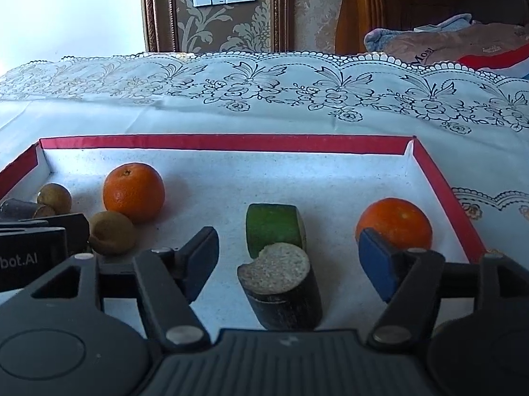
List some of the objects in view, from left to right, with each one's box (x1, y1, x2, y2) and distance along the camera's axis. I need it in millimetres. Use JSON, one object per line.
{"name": "brown round fruit", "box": [31, 205, 56, 219], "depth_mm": 182}
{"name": "brown round fruit", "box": [37, 183, 72, 215], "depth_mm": 201}
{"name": "brown round fruit", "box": [89, 211, 138, 256], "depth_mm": 186}
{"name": "dark cylindrical vegetable piece", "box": [238, 243, 322, 331], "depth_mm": 140}
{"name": "green cucumber piece", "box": [246, 203, 306, 259], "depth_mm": 181}
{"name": "folded blanket", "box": [363, 13, 474, 52], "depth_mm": 1043}

